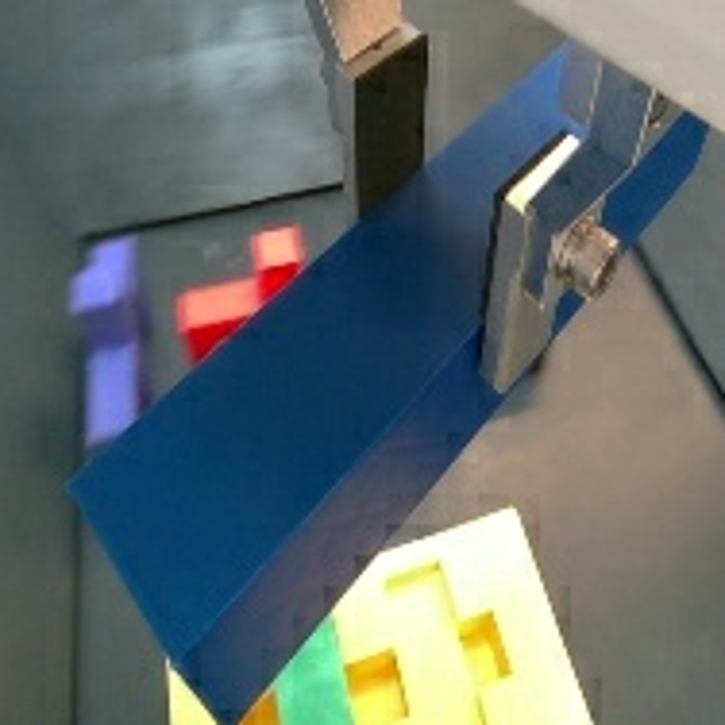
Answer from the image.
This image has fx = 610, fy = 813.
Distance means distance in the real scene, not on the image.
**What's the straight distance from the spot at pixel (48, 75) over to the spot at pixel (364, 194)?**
approx. 55.0 centimeters

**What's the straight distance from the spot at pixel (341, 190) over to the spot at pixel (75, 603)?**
approx. 39.4 centimeters

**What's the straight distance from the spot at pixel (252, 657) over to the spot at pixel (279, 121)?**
approx. 56.9 centimeters

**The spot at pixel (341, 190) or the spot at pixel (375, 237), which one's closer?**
the spot at pixel (375, 237)

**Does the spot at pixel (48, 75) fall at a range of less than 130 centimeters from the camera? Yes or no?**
yes

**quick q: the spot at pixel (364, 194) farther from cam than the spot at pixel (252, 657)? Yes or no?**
yes

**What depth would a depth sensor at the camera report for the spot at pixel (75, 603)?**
approx. 43.1 centimeters

